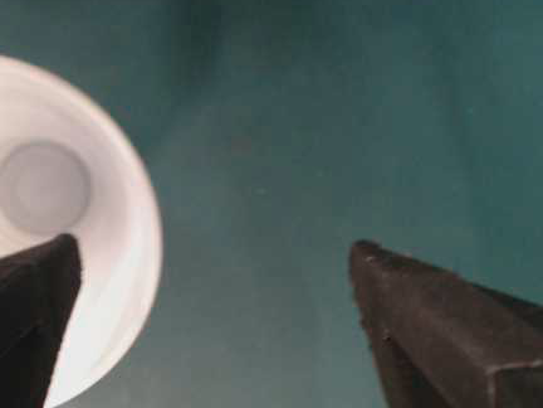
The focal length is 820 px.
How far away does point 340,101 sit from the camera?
0.246 meters

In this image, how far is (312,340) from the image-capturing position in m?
0.259

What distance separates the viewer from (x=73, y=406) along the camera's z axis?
0.831 feet

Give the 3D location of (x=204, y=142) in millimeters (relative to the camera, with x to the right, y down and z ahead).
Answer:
(-20, -18, 244)

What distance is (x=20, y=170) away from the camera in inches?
9.32

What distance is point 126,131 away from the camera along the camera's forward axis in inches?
9.47

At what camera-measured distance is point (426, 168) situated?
0.253 meters

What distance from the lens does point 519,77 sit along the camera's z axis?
25.2 cm

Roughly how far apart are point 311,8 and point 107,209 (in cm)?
8.3

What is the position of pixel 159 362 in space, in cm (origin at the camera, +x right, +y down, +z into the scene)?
(-3.5, 5.0, 25.4)

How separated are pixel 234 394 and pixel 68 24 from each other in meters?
0.124

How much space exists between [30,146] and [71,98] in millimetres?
76

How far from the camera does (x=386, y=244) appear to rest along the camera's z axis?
0.256m

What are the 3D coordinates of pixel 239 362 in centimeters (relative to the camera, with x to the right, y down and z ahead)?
(-1.0, 5.0, 25.7)

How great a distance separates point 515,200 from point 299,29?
86mm

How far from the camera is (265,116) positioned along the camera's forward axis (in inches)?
9.63

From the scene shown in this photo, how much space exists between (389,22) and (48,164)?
0.108 m

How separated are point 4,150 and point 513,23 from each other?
6.06 inches
